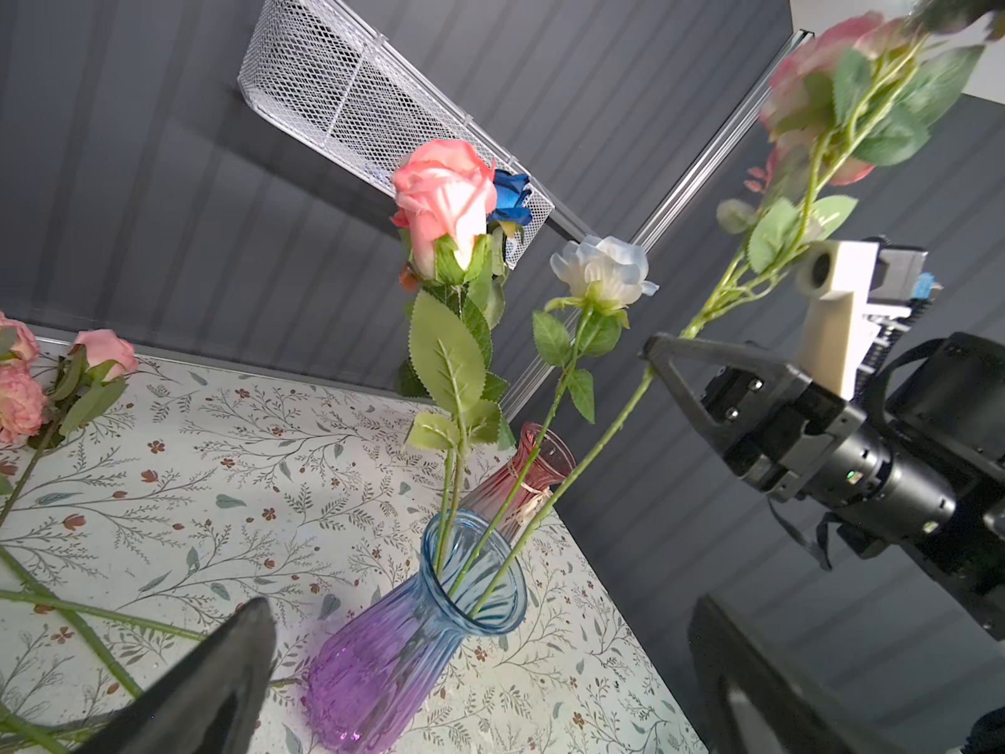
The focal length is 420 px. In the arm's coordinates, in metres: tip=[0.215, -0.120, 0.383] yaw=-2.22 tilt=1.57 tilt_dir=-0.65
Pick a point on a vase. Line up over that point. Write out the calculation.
Vase: at (379, 666)
Spot straight below the gripper: below the image
Offset right in the image ~ 0.082 m
Offset up in the image ~ 0.152 m
Image right, in the arm's axes = (cos(yaw), sin(yaw)) = (cos(-2.22), sin(-2.22)) = (-0.605, -0.797)
Image up, in the arm's axes = (-sin(yaw), cos(yaw)) = (0.797, -0.605)
Move = offset right * image right + offset up * image up = 0.082 * (-0.605, -0.797) + 0.152 * (0.797, -0.605) = (0.072, -0.157) m
Goal = tip + move = (0.215, -0.120) + (0.072, -0.157) = (0.287, -0.277) m
Length of the move = sqrt(0.072**2 + (-0.157)**2) = 0.173 m
Already lined up (within 0.02 m)? 0.173 >= 0.02, so no
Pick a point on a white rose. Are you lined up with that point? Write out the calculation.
White rose: at (601, 268)
Spot straight below the gripper: below the image
Offset right in the image ~ 0.086 m
Offset up in the image ~ 0.300 m
Image right, in the arm's axes = (cos(yaw), sin(yaw)) = (cos(-2.22), sin(-2.22)) = (-0.605, -0.797)
Image up, in the arm's axes = (-sin(yaw), cos(yaw)) = (0.797, -0.605)
Move = offset right * image right + offset up * image up = 0.086 * (-0.605, -0.797) + 0.300 * (0.797, -0.605) = (0.187, -0.250) m
Goal = tip + move = (0.215, -0.120) + (0.187, -0.250) = (0.402, -0.370) m
Length of the move = sqrt(0.187**2 + (-0.250)**2) = 0.312 m
Lined up (within 0.02 m)? 0.312 >= 0.02, so no
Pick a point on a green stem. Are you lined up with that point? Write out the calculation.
Green stem: at (6, 718)
Spot straight below the gripper: below the image
Offset right in the image ~ -0.133 m
Offset up in the image ~ 0.097 m
Image right, in the arm's axes = (cos(yaw), sin(yaw)) = (cos(-2.22), sin(-2.22)) = (-0.605, -0.797)
Image up, in the arm's axes = (-sin(yaw), cos(yaw)) = (0.797, -0.605)
Move = offset right * image right + offset up * image up = -0.133 * (-0.605, -0.797) + 0.097 * (0.797, -0.605) = (0.158, 0.047) m
Goal = tip + move = (0.215, -0.120) + (0.158, 0.047) = (0.373, -0.073) m
Length of the move = sqrt(0.158**2 + 0.047**2) = 0.165 m
Lined up (within 0.02 m)? 0.165 >= 0.02, so no
